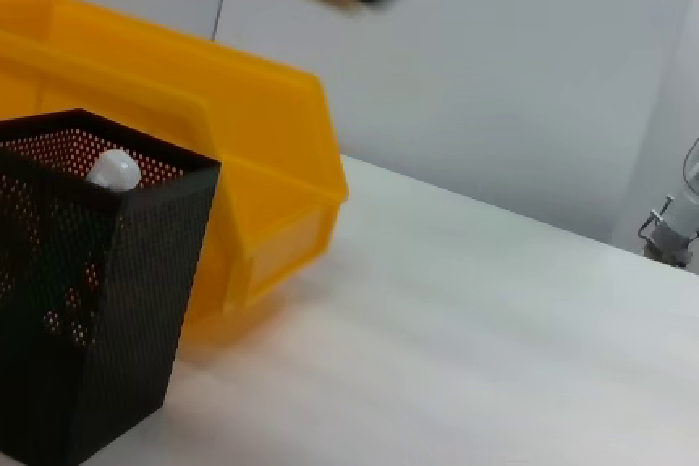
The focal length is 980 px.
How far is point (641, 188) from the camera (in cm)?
243.4
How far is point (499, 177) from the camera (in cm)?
88.1
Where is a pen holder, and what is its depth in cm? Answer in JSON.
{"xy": [65, 274], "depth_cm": 33.9}
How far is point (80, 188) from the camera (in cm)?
33.1
